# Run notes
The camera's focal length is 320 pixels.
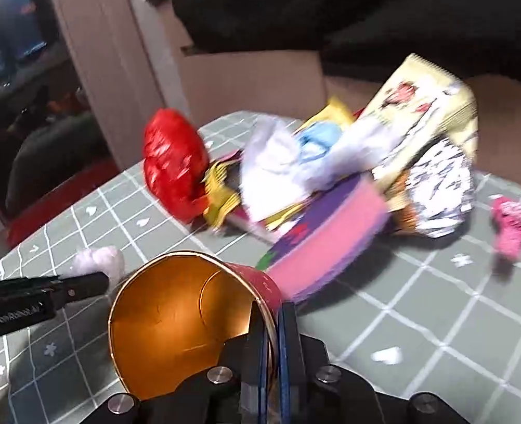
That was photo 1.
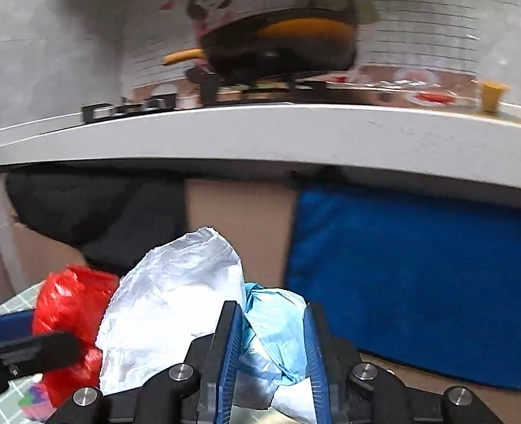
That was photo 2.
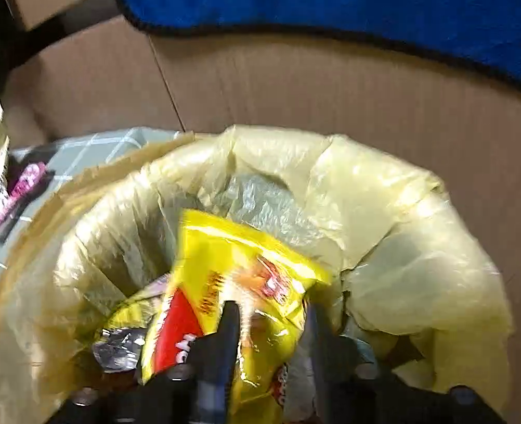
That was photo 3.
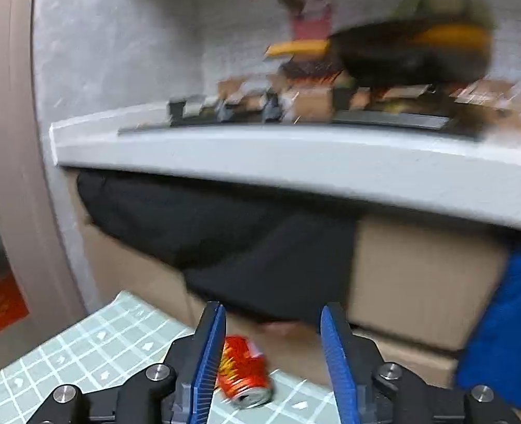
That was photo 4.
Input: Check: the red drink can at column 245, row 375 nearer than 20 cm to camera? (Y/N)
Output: N
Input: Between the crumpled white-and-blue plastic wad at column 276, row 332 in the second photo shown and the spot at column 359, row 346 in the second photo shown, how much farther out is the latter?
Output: about 21.8 cm
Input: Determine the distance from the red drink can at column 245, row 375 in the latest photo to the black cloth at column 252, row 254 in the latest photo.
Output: about 16.2 cm
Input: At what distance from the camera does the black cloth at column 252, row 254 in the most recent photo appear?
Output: about 39.1 cm
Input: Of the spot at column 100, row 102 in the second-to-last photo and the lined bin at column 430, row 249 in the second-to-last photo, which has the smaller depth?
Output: the lined bin at column 430, row 249 in the second-to-last photo
